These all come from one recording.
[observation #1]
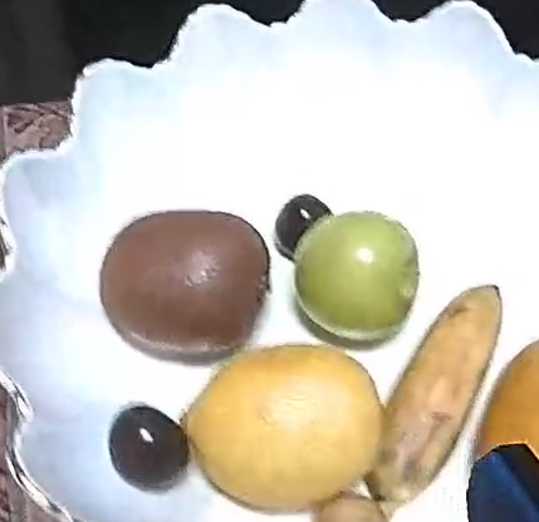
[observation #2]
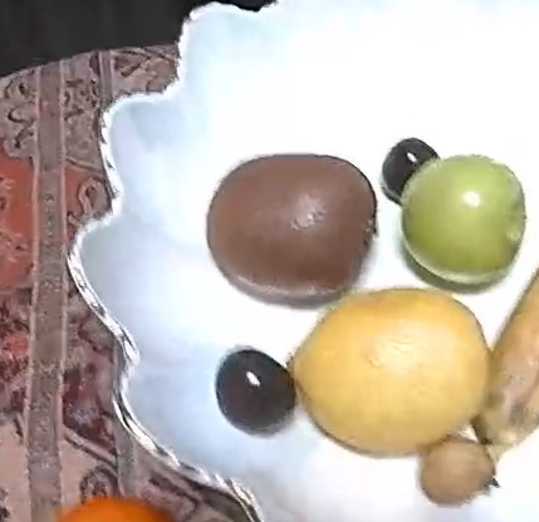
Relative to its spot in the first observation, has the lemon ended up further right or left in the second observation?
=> right
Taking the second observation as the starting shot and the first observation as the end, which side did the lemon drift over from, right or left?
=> right
